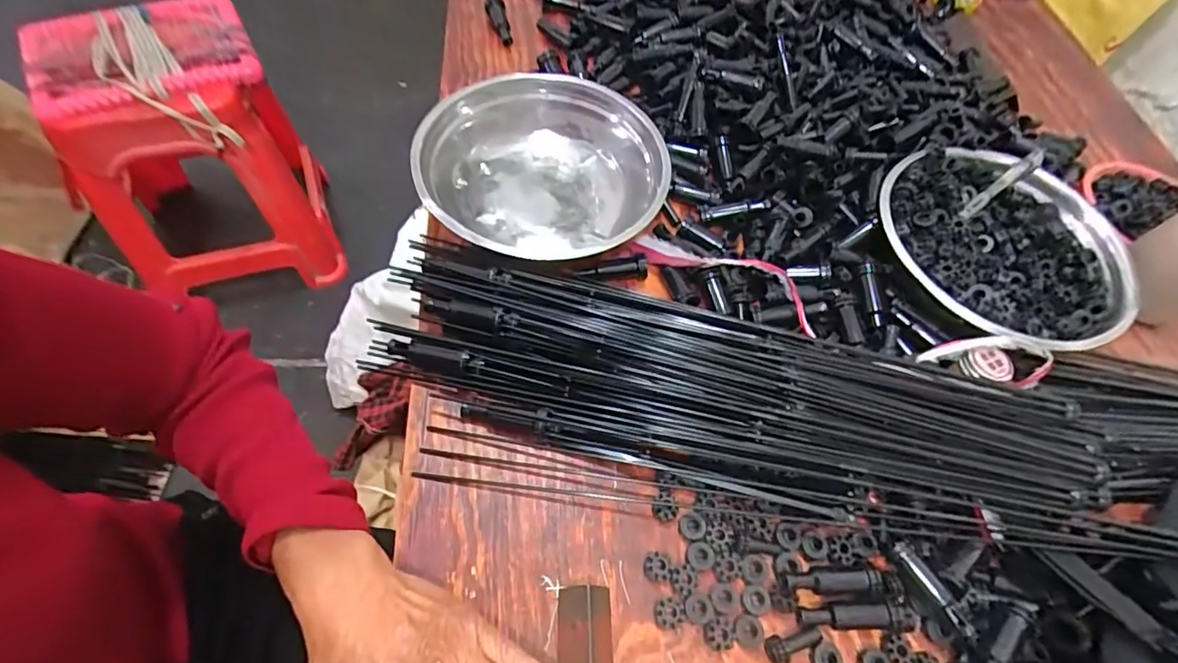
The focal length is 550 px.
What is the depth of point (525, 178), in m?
0.474
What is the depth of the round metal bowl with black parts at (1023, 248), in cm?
51.6
